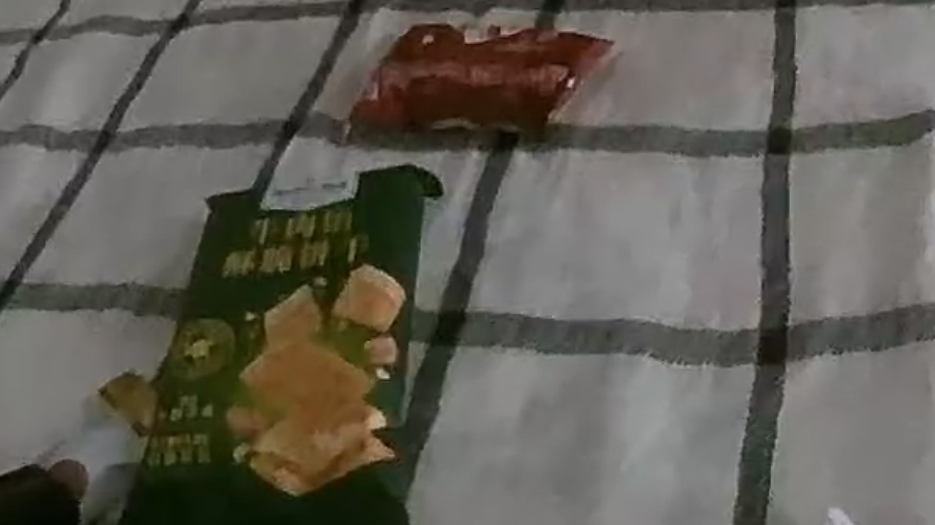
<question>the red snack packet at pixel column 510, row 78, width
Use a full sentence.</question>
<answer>Side to side, the width of the red snack packet at pixel column 510, row 78 is about 0.021 m.</answer>
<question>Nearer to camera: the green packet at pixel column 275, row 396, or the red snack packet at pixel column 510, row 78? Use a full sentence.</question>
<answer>Of the green packet at pixel column 275, row 396 and the red snack packet at pixel column 510, row 78, the lower depth value goes to the green packet.</answer>
